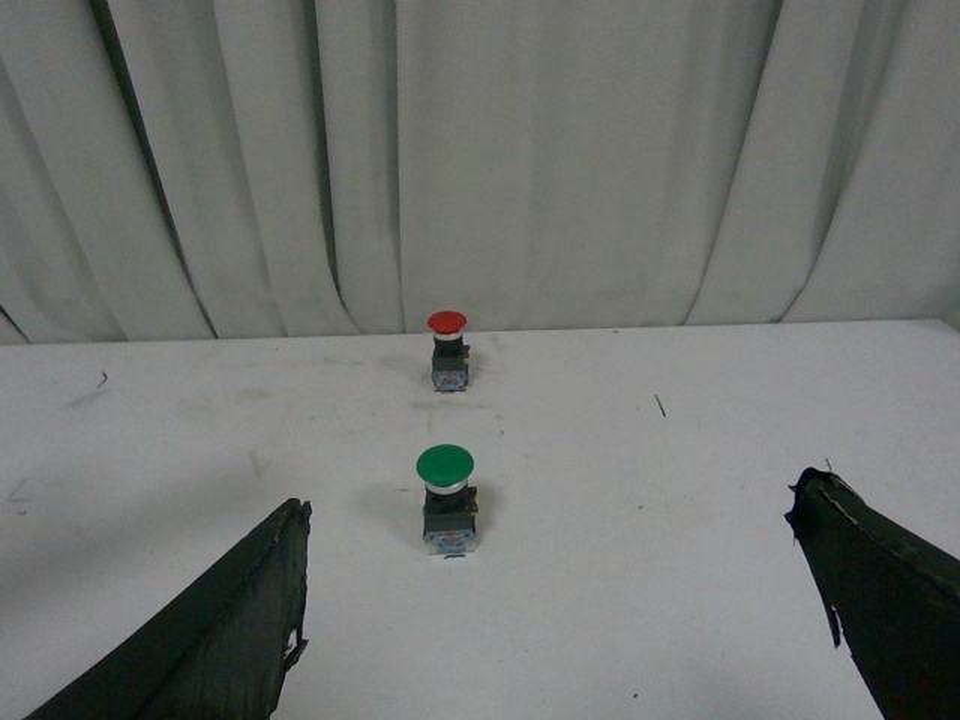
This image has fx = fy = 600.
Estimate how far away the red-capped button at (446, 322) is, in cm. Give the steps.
Actual size ≈ 3.6 cm
Edges: (428, 322), (465, 322)
Size in the image = 465 - 428 = 37 px
Distance from the camera = focal length × actual size / size in the image = 600 × 3.6 / 37 = 58.4 cm
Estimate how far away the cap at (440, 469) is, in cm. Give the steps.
Actual size ≈ 3.7 cm
Edges: (417, 469), (473, 469)
Size in the image = 473 - 417 = 56 px
Distance from the camera = focal length × actual size / size in the image = 600 × 3.7 / 56 = 39.6 cm
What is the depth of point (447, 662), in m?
0.356
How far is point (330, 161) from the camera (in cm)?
57.2
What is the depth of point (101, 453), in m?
0.534
